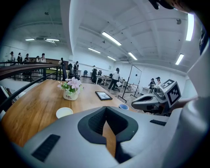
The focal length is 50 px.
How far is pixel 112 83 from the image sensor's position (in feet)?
11.19

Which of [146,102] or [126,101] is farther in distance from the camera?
[126,101]

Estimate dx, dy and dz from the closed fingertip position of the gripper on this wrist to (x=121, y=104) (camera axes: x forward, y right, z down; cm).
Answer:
(24.9, 11.8, 11.3)

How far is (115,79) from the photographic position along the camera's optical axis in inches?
128.75

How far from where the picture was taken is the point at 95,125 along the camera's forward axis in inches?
2.61

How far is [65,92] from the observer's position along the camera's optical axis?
336mm

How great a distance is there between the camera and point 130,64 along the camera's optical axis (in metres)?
5.09

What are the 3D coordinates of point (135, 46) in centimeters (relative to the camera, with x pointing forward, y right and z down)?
(291.1, 235.7, -278.9)

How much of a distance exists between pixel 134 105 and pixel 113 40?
307.4 cm

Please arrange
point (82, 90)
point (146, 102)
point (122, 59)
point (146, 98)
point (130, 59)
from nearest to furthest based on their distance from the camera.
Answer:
point (146, 102)
point (146, 98)
point (82, 90)
point (130, 59)
point (122, 59)

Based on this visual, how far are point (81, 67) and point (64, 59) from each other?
193.6 cm

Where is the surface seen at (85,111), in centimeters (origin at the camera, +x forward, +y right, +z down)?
(7.5, -3.4, 4.9)

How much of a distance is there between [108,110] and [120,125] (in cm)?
3.8

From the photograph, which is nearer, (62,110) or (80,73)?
(62,110)

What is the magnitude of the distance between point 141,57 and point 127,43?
2.23 metres

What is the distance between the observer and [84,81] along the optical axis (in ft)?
13.09

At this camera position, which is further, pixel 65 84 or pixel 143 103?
pixel 65 84

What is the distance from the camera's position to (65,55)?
384.6cm

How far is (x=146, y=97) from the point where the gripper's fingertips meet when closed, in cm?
18.0

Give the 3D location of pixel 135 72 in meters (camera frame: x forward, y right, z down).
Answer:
(2.239, 1.539, -0.547)

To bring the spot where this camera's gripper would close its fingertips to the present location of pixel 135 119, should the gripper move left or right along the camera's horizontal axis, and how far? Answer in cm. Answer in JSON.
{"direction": "right", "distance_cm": 3.3}

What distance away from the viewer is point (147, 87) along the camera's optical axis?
3.75 meters

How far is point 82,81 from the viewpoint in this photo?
3901 mm

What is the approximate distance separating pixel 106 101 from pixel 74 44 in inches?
192.95

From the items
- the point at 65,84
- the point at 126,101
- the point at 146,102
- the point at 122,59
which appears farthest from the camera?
the point at 122,59

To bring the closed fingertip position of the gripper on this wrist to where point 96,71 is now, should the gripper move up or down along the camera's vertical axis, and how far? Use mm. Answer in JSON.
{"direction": "up", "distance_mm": 755}

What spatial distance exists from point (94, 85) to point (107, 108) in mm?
926
